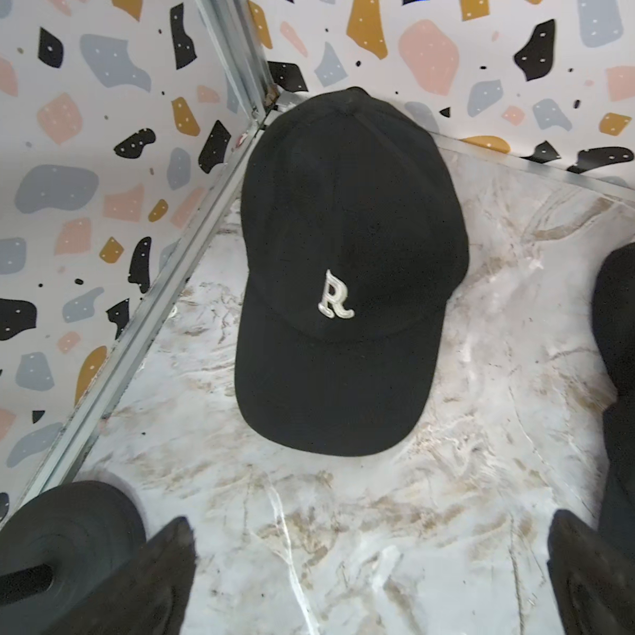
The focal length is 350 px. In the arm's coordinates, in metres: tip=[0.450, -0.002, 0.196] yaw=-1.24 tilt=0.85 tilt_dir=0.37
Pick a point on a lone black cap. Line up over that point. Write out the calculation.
Lone black cap: at (341, 275)
Spot straight below the gripper: (378, 498)
Gap right in the picture: about -0.022 m
Gap up in the picture: about 0.130 m
Picture right, in the arm's axes = (cos(yaw), sin(yaw)) = (cos(-1.24), sin(-1.24)) = (0.325, -0.946)
Picture up, in the arm's axes = (-sin(yaw), cos(yaw)) = (0.946, 0.325)
Move = gap right * picture right + gap up * picture up = -0.022 * (0.325, -0.946) + 0.130 * (0.946, 0.325) = (0.116, 0.063) m
Goal = tip + move = (0.450, -0.002) + (0.116, 0.063) = (0.566, 0.061) m
Distance to move = sqrt(0.116^2 + 0.063^2) = 0.132 m
Lined up to begin with (within 0.02 m)? 0.132 >= 0.02, so no
